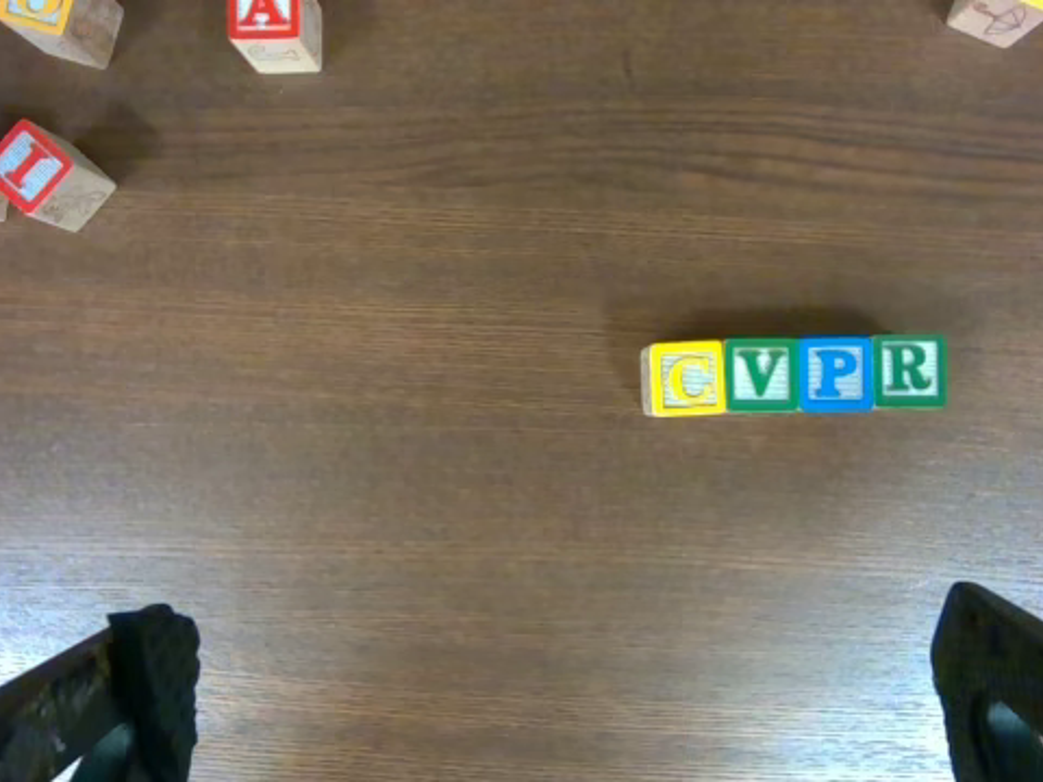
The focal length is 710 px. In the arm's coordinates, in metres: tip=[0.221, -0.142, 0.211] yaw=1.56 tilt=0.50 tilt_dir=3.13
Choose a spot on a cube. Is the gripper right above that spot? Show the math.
Cube: pixel (38, 170)
Spot straight below the gripper: (542, 487)
Gap right in the picture ≈ -0.209 m
Gap up in the picture ≈ 0.132 m
Picture right, in the arm's axes = (cos(yaw), sin(yaw)) = (cos(1.56), sin(1.56)) = (0.011, 1.000)
Picture up, in the arm's axes = (-sin(yaw), cos(yaw)) = (-1.000, 0.011)
Move = gap right × picture right + gap up × picture up = -0.209 × (0.011, 1.000) + 0.132 × (-1.000, 0.011) = (-0.134, -0.208) m
Goal = tip + move = (0.221, -0.142) + (-0.134, -0.208) = (0.087, -0.350) m
Length of the move = √((-0.134)² + (-0.208)²) = 0.247 m
Lined up (within 0.02 m)? 0.247 ≥ 0.02, so no
